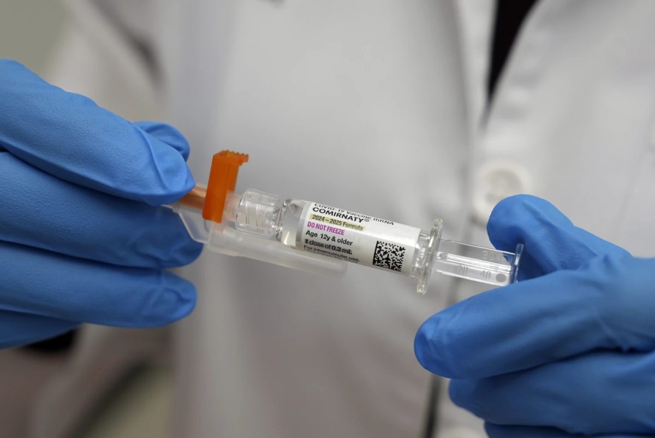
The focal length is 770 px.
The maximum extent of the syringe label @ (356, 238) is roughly 2.7 cm.
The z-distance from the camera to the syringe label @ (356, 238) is 17.9 cm.
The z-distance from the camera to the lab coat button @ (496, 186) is 20.3 cm.
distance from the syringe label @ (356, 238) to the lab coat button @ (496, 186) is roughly 4.7 cm
